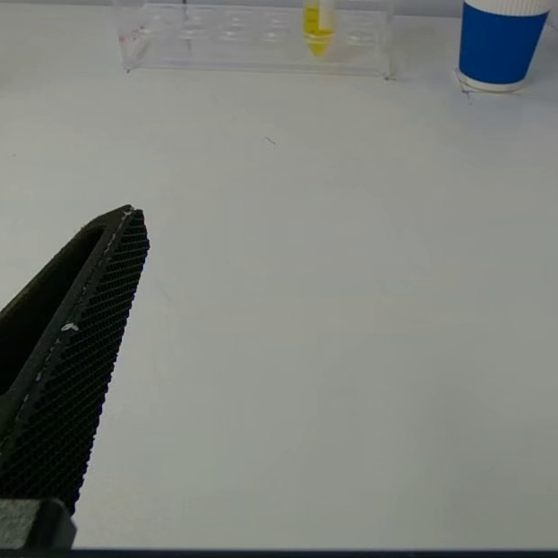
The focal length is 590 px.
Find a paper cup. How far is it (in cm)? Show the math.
Position in the image: (506, 8)
Endpoints: (462, 23), (542, 28)
Apparent size = sqrt((542 - 462)^2 + (28 - 23)^2) = 80 px
Physical size: about 6.3 cm
Distance = focal length * physical size / apparent size = 590 * 6.3 / 80 = 46.5 cm
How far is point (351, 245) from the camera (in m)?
0.337
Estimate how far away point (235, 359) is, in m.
0.271
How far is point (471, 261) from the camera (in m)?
0.329
